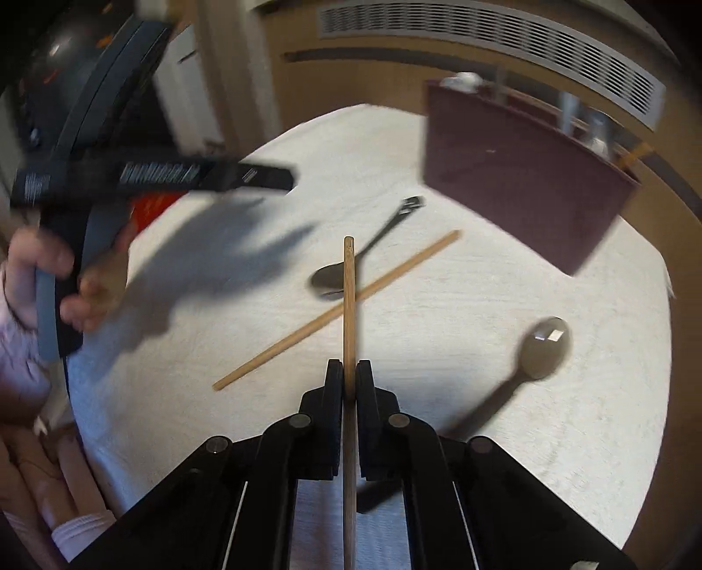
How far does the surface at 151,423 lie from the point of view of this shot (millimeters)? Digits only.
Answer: 135
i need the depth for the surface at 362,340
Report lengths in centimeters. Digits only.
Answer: 16.3
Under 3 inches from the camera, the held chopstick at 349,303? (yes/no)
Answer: no
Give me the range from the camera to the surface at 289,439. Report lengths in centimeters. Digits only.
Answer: 6.6
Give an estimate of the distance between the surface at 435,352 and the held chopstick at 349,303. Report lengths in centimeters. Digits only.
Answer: 6.0
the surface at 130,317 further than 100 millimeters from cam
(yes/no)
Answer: yes
